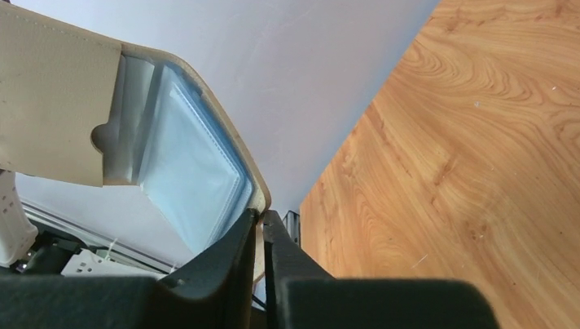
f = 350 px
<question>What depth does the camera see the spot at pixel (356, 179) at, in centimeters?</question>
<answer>Depth: 56 centimeters.</answer>
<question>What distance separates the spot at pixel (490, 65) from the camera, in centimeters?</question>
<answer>Its depth is about 39 centimeters.</answer>
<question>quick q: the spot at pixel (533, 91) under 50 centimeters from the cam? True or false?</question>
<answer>True.</answer>
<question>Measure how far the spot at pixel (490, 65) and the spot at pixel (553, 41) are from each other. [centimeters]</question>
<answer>My estimate is 7 centimeters.</answer>
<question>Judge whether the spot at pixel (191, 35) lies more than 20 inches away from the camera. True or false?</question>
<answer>True.</answer>
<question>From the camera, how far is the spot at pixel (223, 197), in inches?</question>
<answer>About 6 inches from the camera.</answer>
